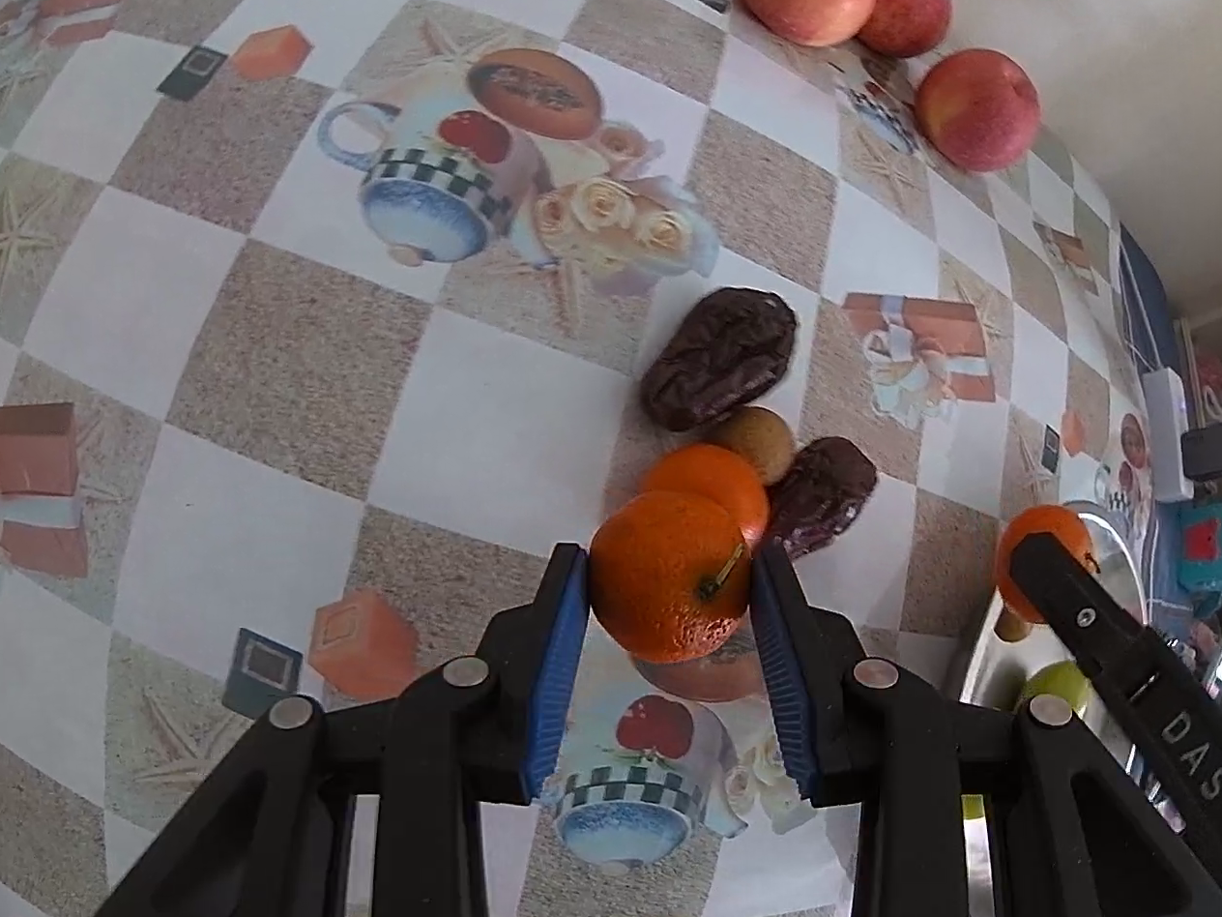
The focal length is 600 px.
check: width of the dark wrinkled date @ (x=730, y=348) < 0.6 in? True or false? False.
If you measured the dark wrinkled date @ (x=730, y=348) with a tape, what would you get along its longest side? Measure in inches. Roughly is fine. Roughly 2 in.
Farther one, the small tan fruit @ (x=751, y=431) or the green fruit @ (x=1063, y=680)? The green fruit.
